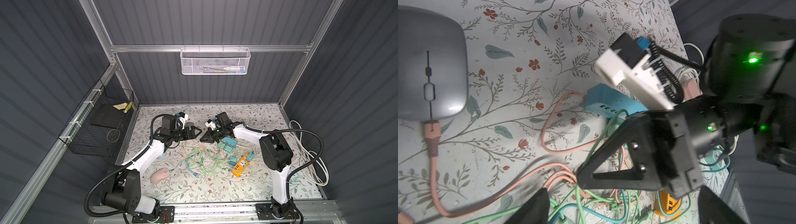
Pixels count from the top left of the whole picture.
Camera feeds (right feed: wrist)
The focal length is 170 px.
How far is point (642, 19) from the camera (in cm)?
51.6
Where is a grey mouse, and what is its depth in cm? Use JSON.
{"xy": [424, 63], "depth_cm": 16.1}
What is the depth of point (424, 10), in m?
0.183
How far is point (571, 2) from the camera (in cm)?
33.8
